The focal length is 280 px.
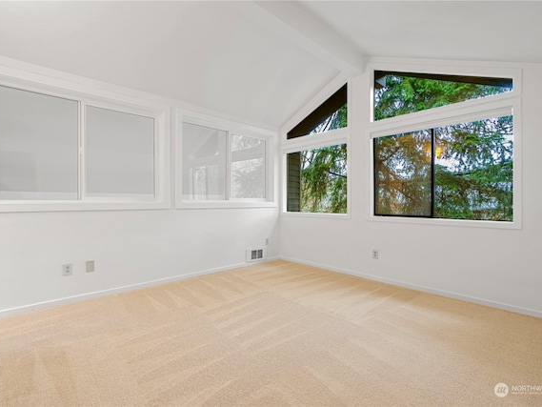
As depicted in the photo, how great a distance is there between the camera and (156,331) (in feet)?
7.35

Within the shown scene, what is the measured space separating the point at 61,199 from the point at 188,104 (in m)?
1.88

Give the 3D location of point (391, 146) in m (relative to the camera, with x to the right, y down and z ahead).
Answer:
(1.58, -0.76, 3.77)

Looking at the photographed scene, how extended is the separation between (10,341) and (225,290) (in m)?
1.89

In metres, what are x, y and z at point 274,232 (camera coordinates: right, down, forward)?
(0.06, 0.51, 4.95)

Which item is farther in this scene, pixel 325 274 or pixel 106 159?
pixel 325 274

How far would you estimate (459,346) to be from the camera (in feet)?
6.96

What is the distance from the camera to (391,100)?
3743 mm

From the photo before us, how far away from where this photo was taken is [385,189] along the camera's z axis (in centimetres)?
383

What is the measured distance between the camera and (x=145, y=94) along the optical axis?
330 centimetres

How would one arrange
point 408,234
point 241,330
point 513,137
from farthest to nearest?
1. point 408,234
2. point 513,137
3. point 241,330

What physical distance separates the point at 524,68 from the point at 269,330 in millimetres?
3398

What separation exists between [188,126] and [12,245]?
2346mm

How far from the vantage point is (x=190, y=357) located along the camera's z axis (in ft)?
6.17

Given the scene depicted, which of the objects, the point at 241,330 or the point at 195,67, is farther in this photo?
the point at 195,67

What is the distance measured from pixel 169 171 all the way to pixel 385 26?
2852 millimetres

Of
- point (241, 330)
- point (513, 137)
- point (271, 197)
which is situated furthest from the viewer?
point (271, 197)

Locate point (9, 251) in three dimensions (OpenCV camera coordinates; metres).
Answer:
(-2.41, 0.44, 2.48)

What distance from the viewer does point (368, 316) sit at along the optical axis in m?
2.62

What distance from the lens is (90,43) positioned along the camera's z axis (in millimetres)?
2585

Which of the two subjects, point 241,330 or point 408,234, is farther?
point 408,234

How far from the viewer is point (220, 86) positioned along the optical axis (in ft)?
12.0

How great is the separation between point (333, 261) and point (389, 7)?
3.11 m
